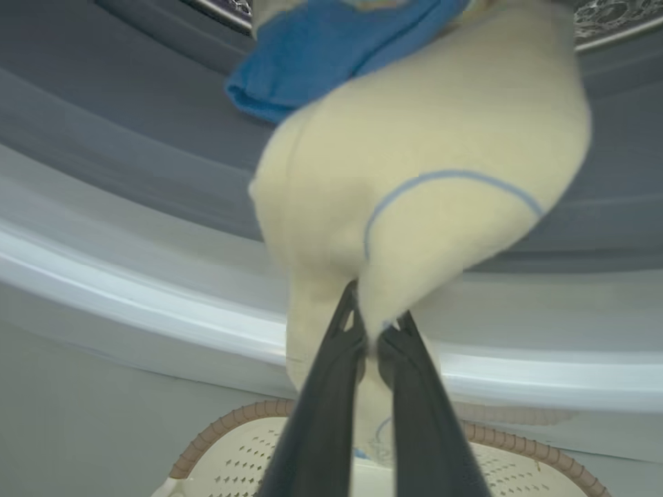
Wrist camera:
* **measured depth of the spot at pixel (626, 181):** 2.7 inches.
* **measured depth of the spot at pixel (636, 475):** 11.9 inches.
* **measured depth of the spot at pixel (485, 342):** 5.6 inches.
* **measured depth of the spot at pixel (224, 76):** 4.2 inches.
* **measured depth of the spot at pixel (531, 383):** 5.5 inches.
